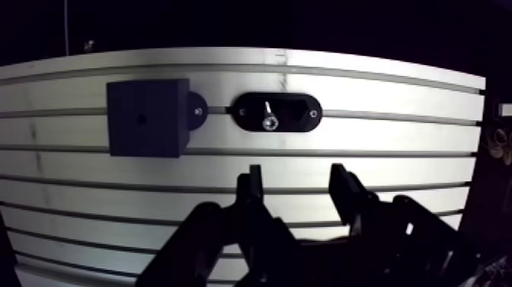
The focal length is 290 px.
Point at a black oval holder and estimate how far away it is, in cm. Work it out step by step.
Pixel: (305, 111)
Endpoints: (228, 112), (322, 112)
Apparent size = 322 − 228 = 94 px
Real size ≈ 11.0 cm
Distance from the camera = focal length × real size / apparent size = 290 × 11.0 / 94 = 33.9 cm
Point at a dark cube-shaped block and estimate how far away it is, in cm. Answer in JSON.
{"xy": [147, 116], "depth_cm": 26.8}
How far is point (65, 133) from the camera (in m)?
0.341
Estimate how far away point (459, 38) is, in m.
0.331
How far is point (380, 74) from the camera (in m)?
0.336
